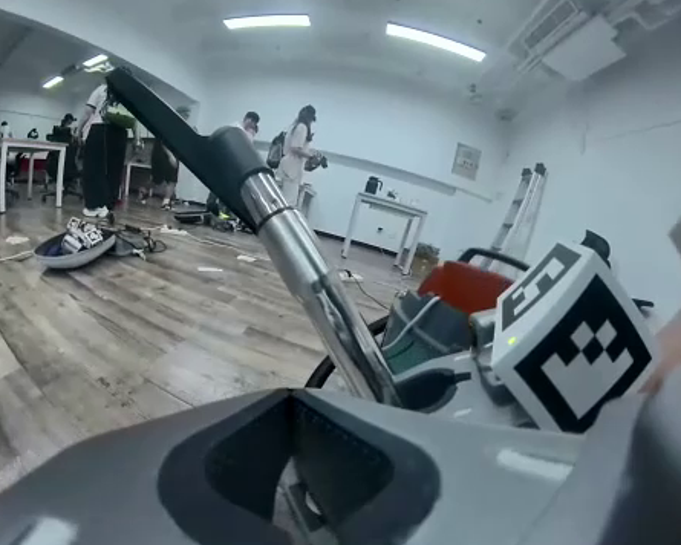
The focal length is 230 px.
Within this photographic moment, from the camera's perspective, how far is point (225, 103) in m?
3.54

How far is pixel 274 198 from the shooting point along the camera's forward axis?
155 millimetres

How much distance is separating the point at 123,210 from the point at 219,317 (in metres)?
2.75

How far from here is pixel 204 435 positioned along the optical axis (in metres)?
0.06

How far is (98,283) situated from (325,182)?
3.74 metres

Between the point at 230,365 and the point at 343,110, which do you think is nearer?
the point at 230,365

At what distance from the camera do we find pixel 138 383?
374 mm

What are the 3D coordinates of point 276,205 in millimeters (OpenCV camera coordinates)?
(-44, -47, 153)

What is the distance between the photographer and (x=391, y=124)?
3.52m

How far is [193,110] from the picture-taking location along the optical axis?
3.61m

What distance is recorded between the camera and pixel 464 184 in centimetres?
368.3

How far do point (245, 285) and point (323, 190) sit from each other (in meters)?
3.22

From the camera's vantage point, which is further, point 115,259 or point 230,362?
point 115,259

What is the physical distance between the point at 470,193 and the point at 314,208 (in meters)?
2.70

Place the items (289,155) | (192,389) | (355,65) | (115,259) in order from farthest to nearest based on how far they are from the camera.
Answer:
(355,65) → (289,155) → (115,259) → (192,389)

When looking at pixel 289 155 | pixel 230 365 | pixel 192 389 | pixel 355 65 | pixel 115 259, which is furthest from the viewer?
pixel 355 65

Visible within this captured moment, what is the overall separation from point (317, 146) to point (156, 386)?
411.6 cm

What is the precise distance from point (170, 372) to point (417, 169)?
4.16 meters

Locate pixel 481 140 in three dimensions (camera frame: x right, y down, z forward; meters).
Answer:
(2.451, -2.175, 3.452)

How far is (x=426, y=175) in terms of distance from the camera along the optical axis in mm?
3710

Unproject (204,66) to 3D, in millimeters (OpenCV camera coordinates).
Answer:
(-2505, -4248, 3198)

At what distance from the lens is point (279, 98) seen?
3.49m

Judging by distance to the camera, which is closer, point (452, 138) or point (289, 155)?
point (289, 155)
